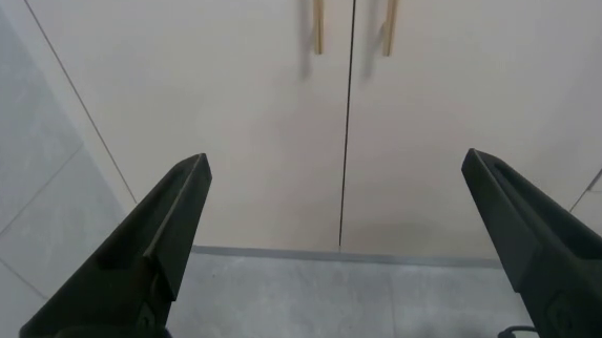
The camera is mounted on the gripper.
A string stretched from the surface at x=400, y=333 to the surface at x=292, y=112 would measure four hundred ninety-nine millimetres.
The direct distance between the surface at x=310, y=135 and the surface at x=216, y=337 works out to four hundred fifty-nine millimetres.
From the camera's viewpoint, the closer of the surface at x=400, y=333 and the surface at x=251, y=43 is the surface at x=251, y=43.
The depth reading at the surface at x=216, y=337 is six hundred seventy-five millimetres.
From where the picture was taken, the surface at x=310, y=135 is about five hundred nine millimetres away.
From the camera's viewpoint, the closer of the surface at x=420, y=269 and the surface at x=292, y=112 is the surface at x=292, y=112.
